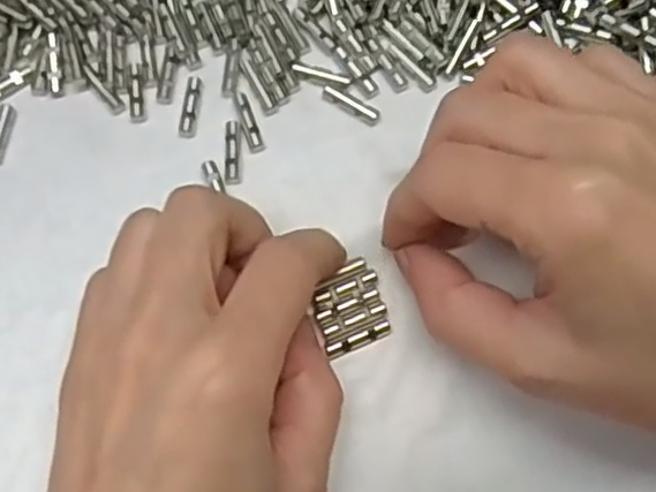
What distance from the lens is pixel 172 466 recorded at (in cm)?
16.5

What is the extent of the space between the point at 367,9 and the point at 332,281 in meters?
0.10

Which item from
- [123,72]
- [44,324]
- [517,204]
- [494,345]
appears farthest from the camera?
[123,72]

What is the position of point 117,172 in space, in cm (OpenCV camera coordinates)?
(-6.7, -2.4, 24.2)

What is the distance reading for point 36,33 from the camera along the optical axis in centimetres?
25.0

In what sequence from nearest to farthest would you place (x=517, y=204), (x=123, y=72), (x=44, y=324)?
(x=517, y=204) < (x=44, y=324) < (x=123, y=72)

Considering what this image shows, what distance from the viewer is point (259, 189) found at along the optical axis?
24.4 cm

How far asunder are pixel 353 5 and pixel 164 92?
0.07 m

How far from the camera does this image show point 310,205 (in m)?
0.24

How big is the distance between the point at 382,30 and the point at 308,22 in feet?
0.08

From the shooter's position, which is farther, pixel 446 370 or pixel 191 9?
pixel 191 9

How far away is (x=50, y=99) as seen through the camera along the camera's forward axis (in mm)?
248

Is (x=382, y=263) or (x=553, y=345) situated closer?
(x=553, y=345)

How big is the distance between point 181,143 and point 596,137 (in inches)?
4.99

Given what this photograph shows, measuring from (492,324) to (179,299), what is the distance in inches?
3.15

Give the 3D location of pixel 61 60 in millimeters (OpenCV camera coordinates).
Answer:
(-88, -61, 247)

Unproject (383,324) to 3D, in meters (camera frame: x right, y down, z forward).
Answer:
(0.016, 0.023, 0.227)

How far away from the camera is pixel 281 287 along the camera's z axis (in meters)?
0.19

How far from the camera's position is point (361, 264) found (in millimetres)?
233

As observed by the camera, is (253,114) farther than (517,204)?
Yes

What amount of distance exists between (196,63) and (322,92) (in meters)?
0.04

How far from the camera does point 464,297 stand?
0.21 m

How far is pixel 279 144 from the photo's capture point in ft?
0.81
